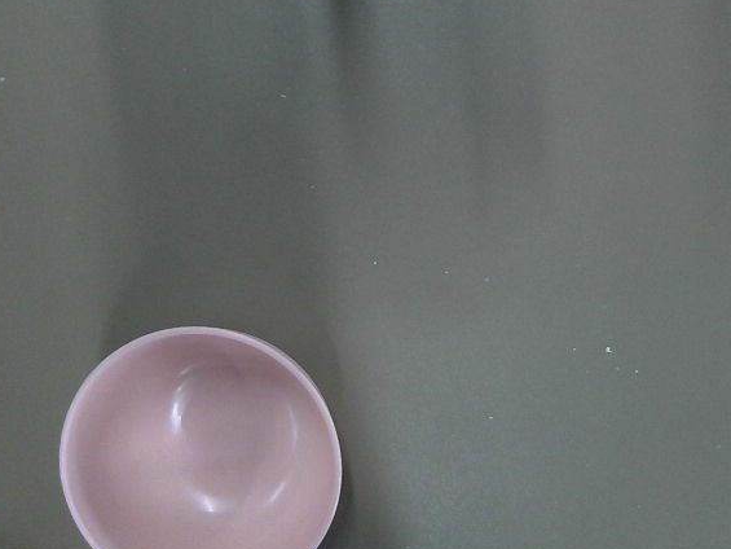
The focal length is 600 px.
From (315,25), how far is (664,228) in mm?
216

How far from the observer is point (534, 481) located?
0.334 m

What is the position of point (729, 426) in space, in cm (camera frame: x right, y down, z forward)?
(20.1, 8.4, 32.5)

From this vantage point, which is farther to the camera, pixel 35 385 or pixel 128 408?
pixel 35 385

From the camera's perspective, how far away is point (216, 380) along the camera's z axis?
336 millimetres

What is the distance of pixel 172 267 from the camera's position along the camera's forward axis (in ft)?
1.099

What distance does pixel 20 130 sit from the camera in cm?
33.3

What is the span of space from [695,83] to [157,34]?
0.286 meters

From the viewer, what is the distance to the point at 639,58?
310 millimetres

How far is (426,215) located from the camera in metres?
0.324

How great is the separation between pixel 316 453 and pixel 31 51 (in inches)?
10.47

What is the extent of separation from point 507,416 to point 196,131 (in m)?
0.232

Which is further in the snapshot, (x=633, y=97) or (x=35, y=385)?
(x=35, y=385)

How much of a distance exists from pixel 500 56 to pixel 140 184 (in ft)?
0.675

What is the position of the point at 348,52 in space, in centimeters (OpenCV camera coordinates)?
(-0.9, -11.8, 31.8)

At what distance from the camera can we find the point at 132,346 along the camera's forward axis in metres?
0.288

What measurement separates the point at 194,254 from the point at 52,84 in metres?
0.119

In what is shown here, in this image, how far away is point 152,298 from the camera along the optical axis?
33.7cm

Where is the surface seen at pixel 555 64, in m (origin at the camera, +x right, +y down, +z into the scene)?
(0.100, -0.111, 0.312)

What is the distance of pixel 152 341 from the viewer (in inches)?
11.37
